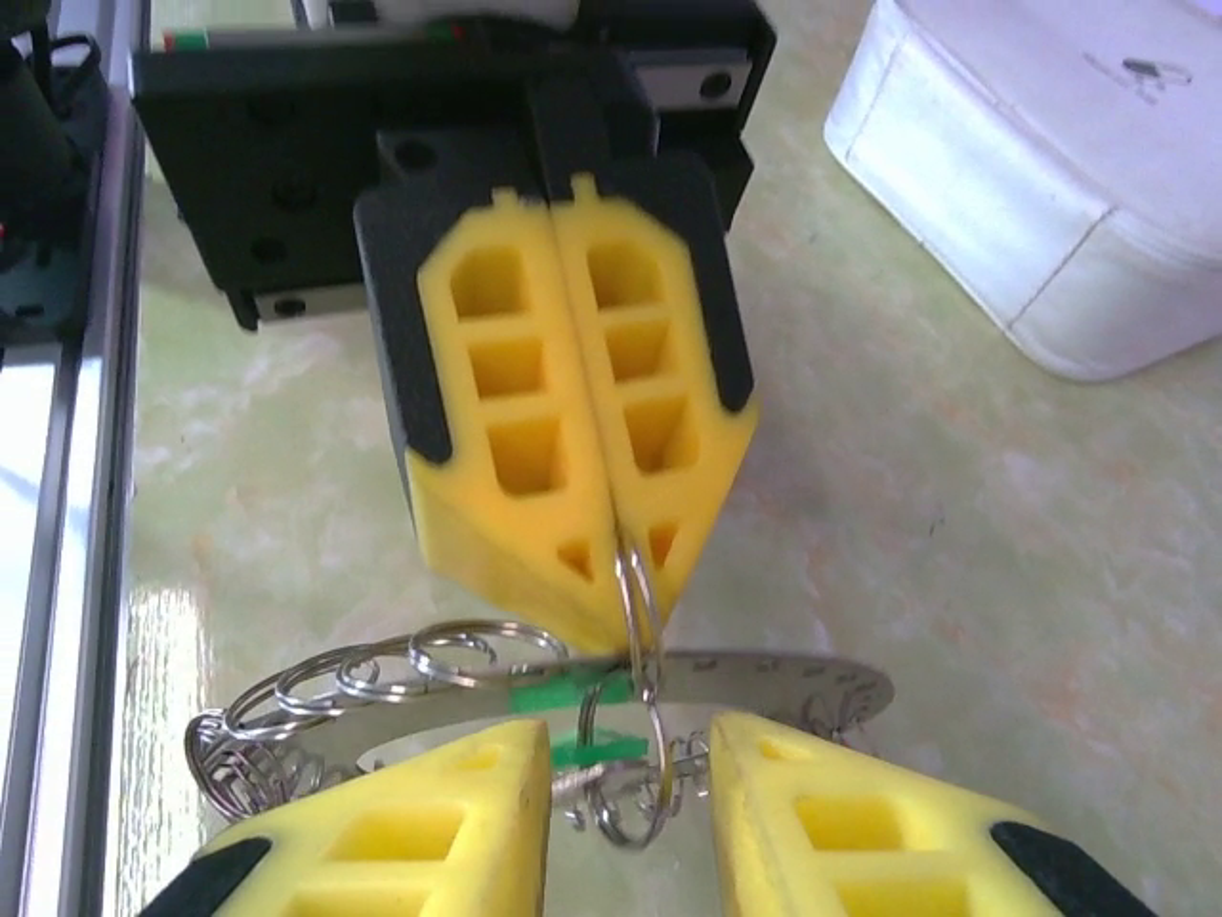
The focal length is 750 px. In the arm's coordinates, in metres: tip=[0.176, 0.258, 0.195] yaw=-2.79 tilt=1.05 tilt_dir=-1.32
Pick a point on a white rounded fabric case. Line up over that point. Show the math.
White rounded fabric case: at (1037, 138)
Spot straight below the gripper: (538, 889)
Error right in the picture ≈ 0.231 m
Error up in the picture ≈ 0.318 m
Picture right, in the arm's axes = (cos(yaw), sin(yaw)) = (cos(-2.79), sin(-2.79)) = (-0.939, -0.344)
Picture up, in the arm's axes = (-sin(yaw), cos(yaw)) = (0.344, -0.939)
Move = error right * picture right + error up * picture up = 0.231 * (-0.939, -0.344) + 0.318 * (0.344, -0.939) = (-0.108, -0.378) m
New position = tip + move = (0.176, 0.258) + (-0.108, -0.378) = (0.068, -0.120) m
Length of the move = sqrt((-0.108)^2 + (-0.378)^2) = 0.393 m
Lined up before the move (within 0.02 m)? 0.393 >= 0.02, so no
